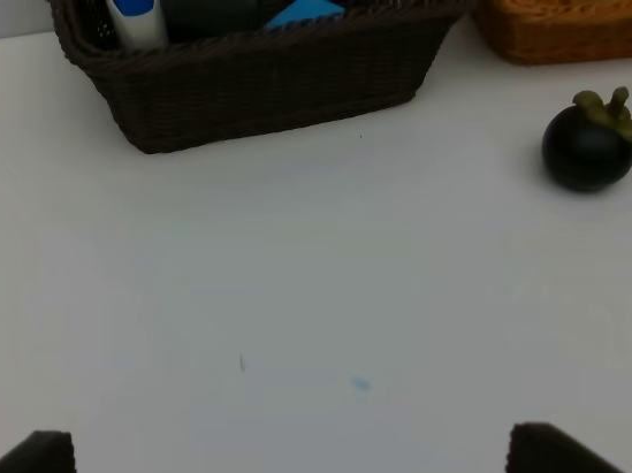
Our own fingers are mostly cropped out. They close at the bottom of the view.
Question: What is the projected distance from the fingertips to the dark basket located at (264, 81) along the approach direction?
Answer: The dark basket located at (264, 81) is 39.5 centimeters ahead.

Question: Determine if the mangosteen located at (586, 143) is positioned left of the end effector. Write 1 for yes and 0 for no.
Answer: 0

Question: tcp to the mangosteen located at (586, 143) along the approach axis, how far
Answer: 36.4 centimeters along the approach axis.

